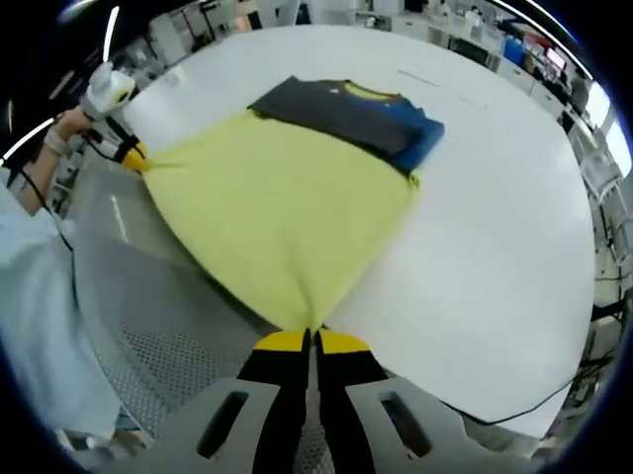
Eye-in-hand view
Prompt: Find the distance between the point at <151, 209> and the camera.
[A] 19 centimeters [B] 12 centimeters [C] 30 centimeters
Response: [C]

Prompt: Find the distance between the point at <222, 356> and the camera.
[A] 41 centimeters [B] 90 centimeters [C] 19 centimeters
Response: [C]

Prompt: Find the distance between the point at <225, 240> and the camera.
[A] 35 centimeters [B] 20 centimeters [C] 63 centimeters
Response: [B]

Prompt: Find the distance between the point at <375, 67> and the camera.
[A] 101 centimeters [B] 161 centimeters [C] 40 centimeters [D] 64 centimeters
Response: [C]

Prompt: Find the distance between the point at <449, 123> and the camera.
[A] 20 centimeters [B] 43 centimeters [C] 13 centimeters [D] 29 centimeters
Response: [D]

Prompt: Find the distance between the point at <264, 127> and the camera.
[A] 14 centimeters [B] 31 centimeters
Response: [B]

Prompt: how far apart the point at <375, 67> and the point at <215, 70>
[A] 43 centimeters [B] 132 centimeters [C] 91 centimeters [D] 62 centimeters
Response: [D]

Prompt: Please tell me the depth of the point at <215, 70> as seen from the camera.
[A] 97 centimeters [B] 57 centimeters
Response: [B]

